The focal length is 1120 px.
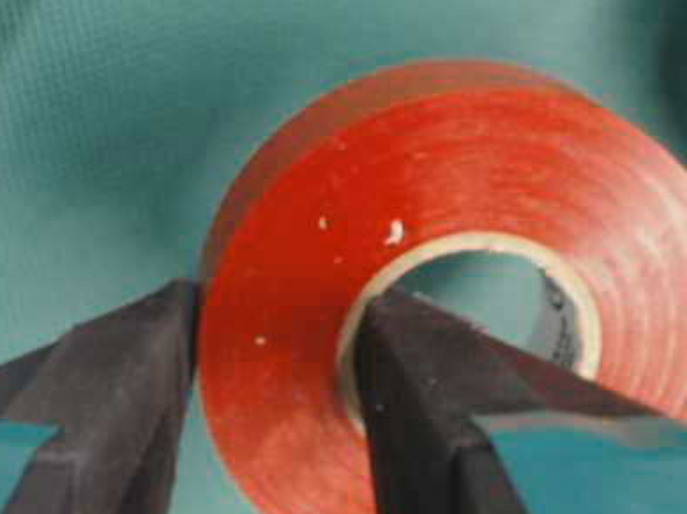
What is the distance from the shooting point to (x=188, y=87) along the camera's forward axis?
0.572 ft

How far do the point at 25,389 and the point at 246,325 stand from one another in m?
0.042

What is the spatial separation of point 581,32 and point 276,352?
9.1 centimetres

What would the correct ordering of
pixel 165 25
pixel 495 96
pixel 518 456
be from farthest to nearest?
pixel 165 25 → pixel 495 96 → pixel 518 456

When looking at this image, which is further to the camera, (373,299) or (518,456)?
(373,299)

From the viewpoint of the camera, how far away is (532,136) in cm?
12.1

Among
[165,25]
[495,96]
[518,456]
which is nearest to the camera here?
[518,456]

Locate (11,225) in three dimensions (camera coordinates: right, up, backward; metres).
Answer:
(-0.053, 0.005, -0.175)

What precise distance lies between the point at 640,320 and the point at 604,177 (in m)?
0.017

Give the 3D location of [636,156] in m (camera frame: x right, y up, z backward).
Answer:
(0.031, 0.011, -0.123)

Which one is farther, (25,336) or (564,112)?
(25,336)

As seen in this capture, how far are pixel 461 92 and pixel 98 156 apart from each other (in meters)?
0.076

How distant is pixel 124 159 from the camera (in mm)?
176

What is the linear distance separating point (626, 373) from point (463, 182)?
28 mm

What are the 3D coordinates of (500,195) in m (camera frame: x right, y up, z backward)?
(0.017, 0.007, -0.123)

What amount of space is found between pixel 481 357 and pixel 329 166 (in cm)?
3.3

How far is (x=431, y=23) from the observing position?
0.181 m

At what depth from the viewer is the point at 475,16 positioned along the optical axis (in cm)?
18.3

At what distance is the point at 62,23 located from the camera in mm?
166

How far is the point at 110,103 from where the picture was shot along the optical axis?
172 mm

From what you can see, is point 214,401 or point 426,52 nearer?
point 214,401

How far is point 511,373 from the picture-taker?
9.2 centimetres

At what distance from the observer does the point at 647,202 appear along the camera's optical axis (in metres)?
0.125
